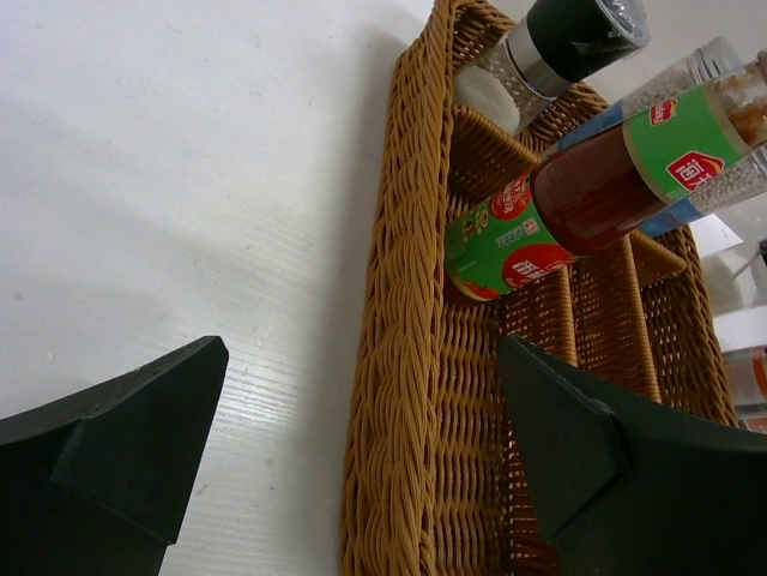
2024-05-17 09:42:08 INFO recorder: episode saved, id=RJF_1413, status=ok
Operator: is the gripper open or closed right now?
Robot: open, fingers spread apart
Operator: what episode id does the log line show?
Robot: the episode id is RJF_1413.
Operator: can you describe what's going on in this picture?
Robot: a brown basket with divided sections sits on a white surface, holding a few seasoning containers and a bottle of dark reddish sauce with green labels. two black gripper fingers reach in from the bottom of the view, one over the white surface and one over the basket.
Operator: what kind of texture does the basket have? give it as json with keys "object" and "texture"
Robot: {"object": "basket", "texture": "woven wicker"}
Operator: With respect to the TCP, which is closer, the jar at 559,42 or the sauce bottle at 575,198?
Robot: Closest is the sauce bottle.
